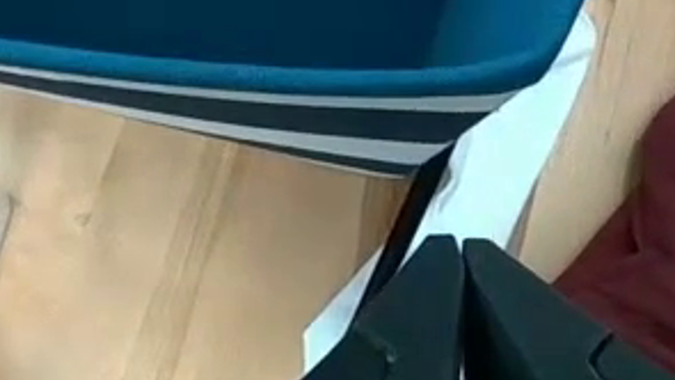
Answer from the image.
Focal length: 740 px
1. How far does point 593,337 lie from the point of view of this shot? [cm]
7.3 cm
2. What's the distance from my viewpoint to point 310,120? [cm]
17.0 cm
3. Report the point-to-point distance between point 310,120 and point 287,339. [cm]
23.4 cm
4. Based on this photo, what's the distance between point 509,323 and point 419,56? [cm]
32.4 cm
